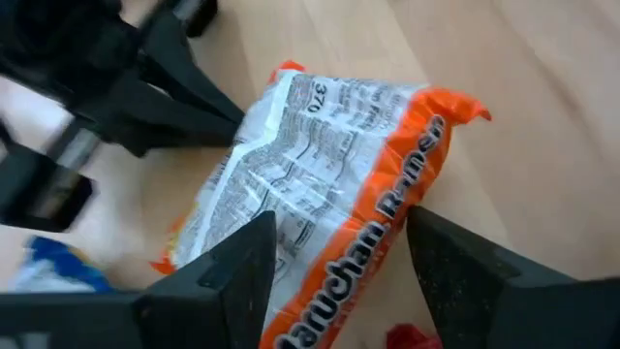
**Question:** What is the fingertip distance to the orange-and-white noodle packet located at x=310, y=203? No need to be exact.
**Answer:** Roughly 16 millimetres.

